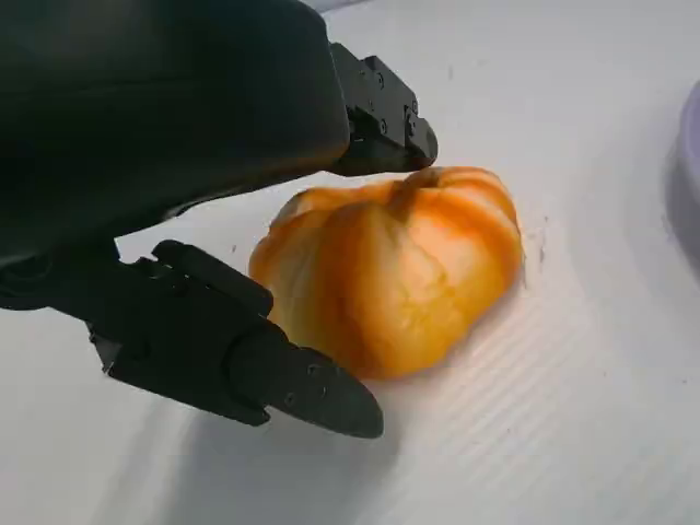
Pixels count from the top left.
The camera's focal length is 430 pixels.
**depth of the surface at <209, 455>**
17.1 centimeters

